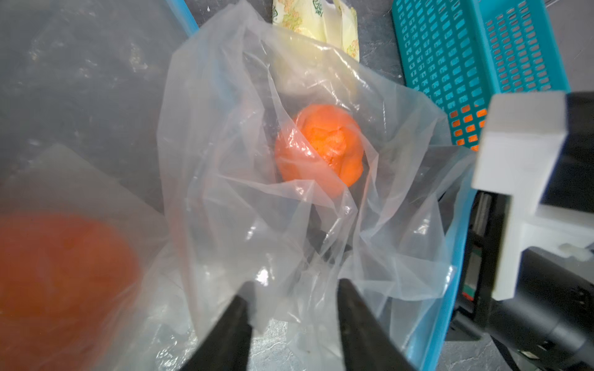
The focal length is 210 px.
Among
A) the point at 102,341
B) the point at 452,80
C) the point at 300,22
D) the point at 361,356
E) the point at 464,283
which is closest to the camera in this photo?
the point at 361,356

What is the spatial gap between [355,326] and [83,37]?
23.9cm

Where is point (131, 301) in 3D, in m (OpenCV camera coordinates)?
(-0.111, 0.078, 0.139)

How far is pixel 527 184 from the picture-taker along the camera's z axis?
79 mm

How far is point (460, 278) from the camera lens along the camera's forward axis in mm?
108

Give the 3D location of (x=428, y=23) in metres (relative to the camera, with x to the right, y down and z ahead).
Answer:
(0.164, -0.180, 0.257)

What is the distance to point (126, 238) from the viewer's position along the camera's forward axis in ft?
0.469

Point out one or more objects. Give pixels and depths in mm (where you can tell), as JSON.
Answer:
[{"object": "zip-top bag", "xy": [402, 224]}, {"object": "orange", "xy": [319, 150], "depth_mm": 164}]

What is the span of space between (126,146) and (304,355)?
21.2 centimetres

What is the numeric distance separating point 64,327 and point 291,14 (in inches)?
11.30

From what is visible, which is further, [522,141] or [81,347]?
[81,347]

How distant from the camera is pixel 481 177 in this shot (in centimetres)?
8.7

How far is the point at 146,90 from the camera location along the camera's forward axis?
0.162 metres

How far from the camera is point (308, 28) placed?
0.685 feet

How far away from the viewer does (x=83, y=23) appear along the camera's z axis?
15.1cm

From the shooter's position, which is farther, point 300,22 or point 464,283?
point 300,22

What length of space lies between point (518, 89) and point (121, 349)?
0.585 meters

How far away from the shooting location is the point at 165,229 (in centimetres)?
15.3
